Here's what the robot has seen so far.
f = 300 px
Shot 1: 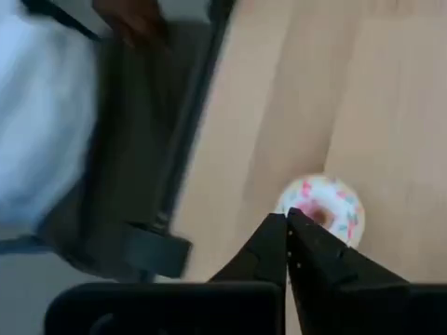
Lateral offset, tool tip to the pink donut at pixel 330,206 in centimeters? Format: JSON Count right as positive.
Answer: {"right_cm": 2.5}
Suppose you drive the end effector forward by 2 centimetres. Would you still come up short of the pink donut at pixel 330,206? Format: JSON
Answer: {"value": true}
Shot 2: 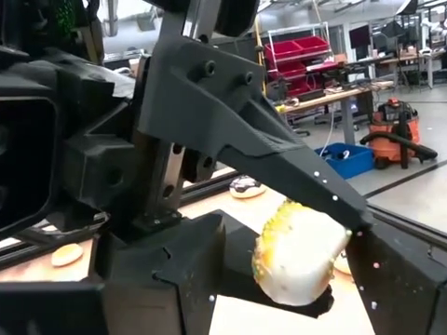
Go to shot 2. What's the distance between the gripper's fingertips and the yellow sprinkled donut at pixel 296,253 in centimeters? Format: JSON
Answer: {"value_cm": 2.2}
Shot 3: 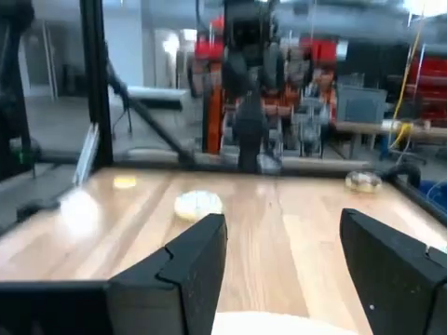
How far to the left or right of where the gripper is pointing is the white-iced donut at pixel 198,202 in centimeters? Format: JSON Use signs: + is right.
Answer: {"right_cm": -10.9}
